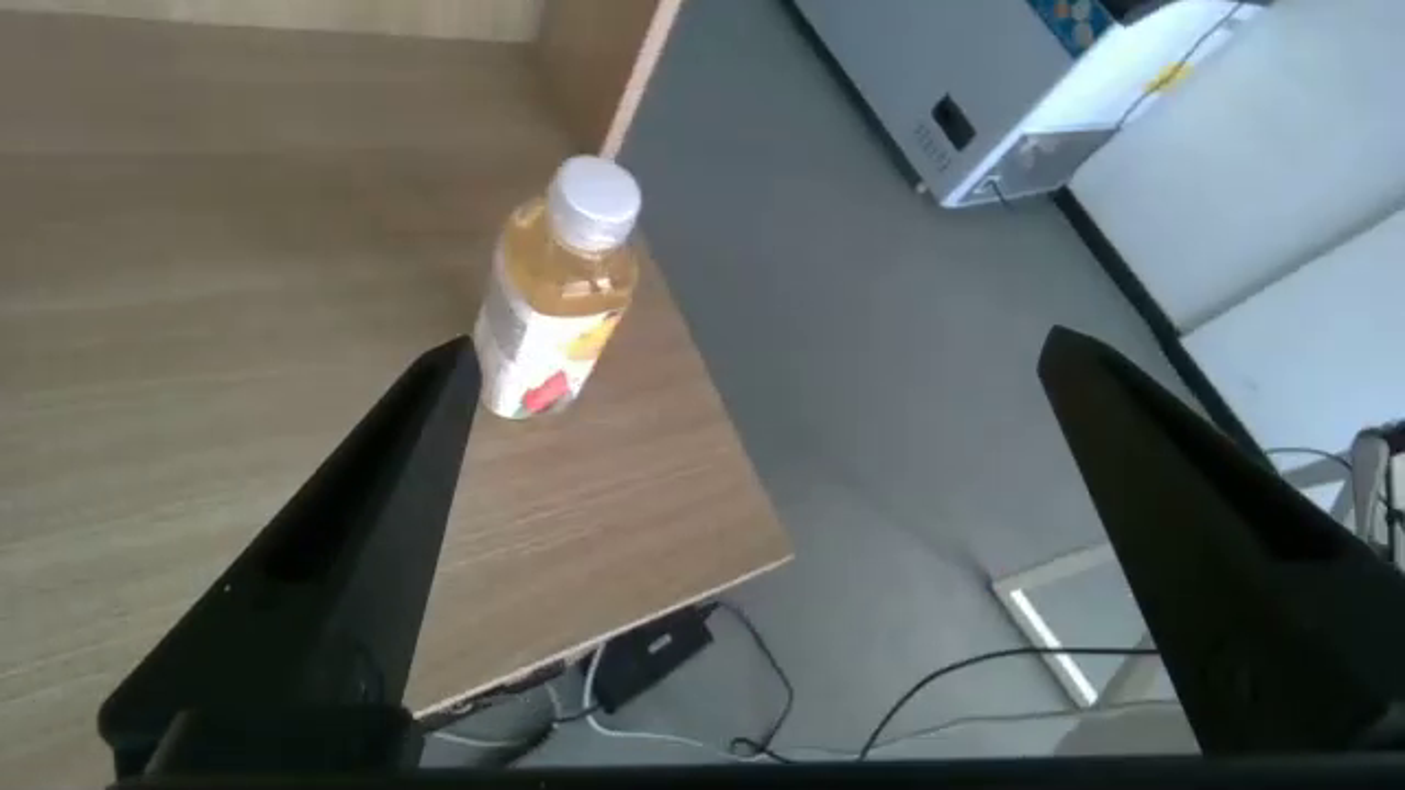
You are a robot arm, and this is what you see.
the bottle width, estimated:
68 mm
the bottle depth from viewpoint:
335 mm
